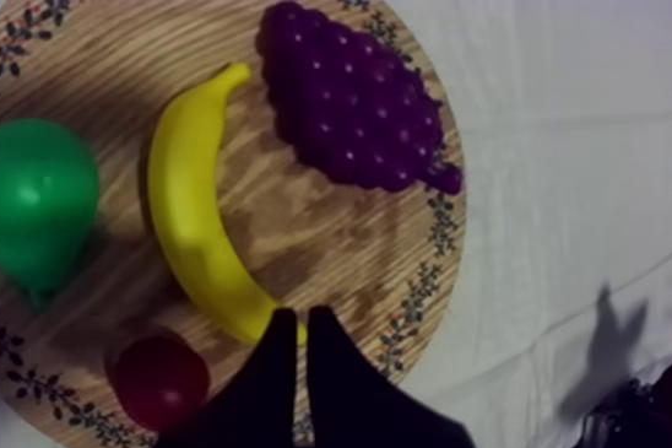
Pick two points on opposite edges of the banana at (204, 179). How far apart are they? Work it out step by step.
True span ≈ 12.9 cm
Edge pixels: (193, 87), (222, 329)
Span in the image = sqrt((222 - 193)^2 + (329 - 87)^2) = 244 px
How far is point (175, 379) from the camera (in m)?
0.226
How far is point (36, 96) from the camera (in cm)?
22.0
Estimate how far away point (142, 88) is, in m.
0.244
